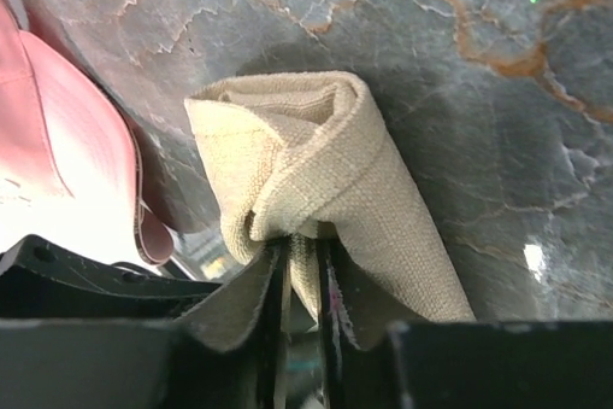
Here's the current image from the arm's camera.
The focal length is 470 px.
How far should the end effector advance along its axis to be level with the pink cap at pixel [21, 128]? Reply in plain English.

The gripper's remaining advance to be level with the pink cap is 134 mm.

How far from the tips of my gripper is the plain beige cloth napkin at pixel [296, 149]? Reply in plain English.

The distance from the fingertips to the plain beige cloth napkin at pixel [296, 149] is 53 mm.

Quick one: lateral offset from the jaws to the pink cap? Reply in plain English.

Centering the tool tip on the pink cap calls for a sideways translation of 182 mm left.

